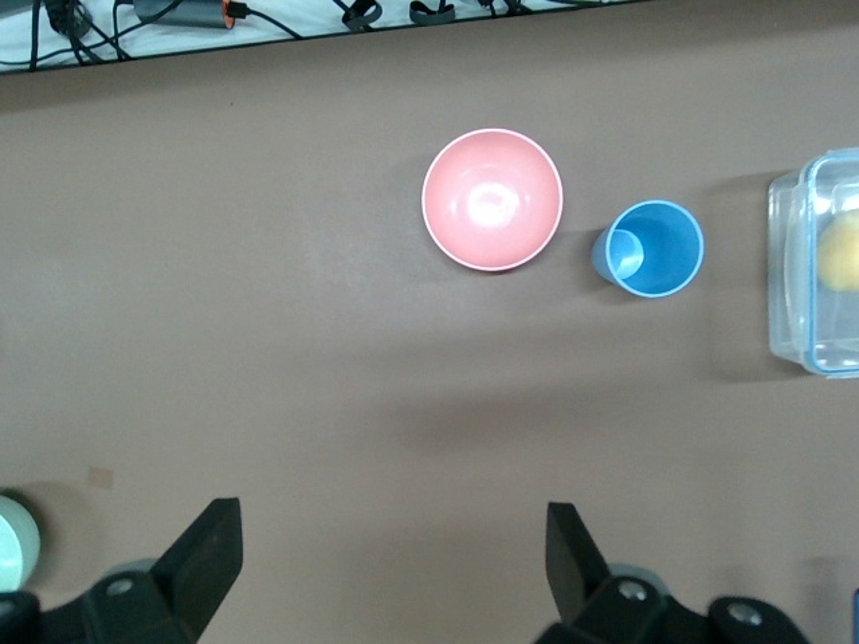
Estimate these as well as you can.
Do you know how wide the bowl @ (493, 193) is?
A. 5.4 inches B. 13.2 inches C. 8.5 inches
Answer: A
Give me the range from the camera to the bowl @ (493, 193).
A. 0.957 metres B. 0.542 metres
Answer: B
